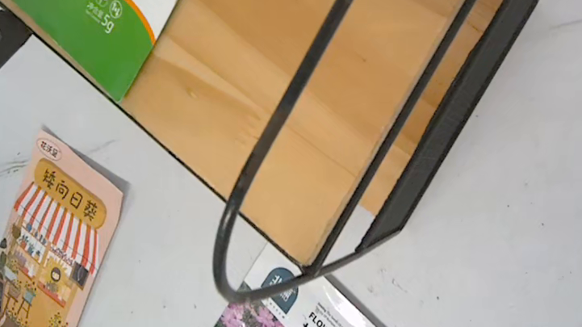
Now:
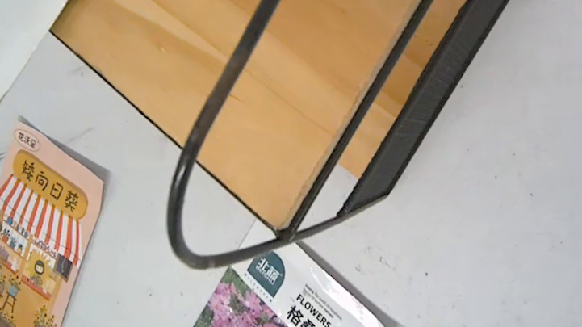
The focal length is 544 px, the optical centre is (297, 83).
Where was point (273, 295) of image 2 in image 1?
[285, 311]
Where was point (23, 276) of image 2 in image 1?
[39, 282]
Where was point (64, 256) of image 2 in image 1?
[81, 264]
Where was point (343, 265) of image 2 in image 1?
[356, 286]
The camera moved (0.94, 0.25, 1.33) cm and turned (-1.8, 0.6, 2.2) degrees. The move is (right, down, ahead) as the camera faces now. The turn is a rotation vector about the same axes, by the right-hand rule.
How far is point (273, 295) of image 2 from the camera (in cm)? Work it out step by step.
Same point in image 1: (285, 311)
Lens distortion: small, but non-square pixels can throw off triangulation
Estimated depth ~ 36.1 cm
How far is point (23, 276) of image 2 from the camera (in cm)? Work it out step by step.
Same point in image 1: (39, 282)
Lens distortion: small, but non-square pixels can throw off triangulation
Estimated depth ~ 45.2 cm
